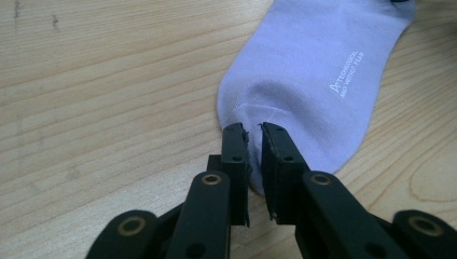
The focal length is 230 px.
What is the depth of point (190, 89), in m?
0.13
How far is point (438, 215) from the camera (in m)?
0.11
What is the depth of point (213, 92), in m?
0.13
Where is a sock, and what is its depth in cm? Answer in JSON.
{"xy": [300, 82], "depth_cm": 12.4}
